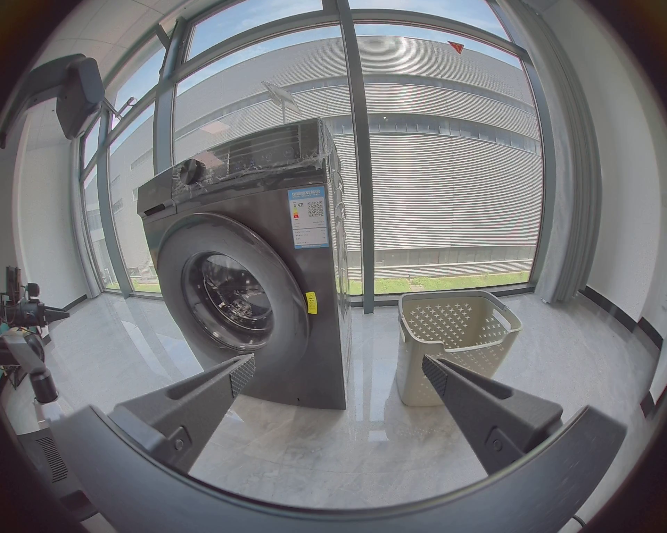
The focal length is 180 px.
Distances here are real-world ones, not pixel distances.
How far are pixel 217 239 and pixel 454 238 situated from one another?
1.248 metres

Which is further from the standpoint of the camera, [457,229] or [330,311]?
[457,229]

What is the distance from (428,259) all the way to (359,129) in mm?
883

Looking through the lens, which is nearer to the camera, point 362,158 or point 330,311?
point 330,311

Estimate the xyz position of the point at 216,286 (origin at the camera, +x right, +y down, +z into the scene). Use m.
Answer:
(-0.349, 0.061, 0.473)

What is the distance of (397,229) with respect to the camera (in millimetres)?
1042

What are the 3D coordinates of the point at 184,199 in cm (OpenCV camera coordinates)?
(-34.5, -15.2, 32.7)

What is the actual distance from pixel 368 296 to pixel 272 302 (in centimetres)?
77.6

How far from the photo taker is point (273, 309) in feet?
1.313

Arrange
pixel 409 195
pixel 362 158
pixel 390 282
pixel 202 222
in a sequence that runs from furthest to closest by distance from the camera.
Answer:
pixel 390 282 > pixel 409 195 > pixel 362 158 > pixel 202 222

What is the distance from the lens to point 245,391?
0.582m

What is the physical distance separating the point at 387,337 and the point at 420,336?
0.867ft

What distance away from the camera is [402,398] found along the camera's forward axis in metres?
0.536

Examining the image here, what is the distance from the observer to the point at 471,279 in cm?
114.5

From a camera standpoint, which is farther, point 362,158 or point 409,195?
point 409,195

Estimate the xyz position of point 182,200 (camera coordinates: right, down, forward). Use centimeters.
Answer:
(-35.5, -15.2, 32.8)

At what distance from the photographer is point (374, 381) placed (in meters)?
0.653

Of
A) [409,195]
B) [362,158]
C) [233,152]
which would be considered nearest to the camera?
[233,152]

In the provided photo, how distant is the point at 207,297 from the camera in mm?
480

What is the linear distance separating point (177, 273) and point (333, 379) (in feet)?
1.777

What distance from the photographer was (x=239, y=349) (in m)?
0.479

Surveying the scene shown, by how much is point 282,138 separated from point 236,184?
12.1 centimetres

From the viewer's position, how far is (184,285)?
1.409 feet
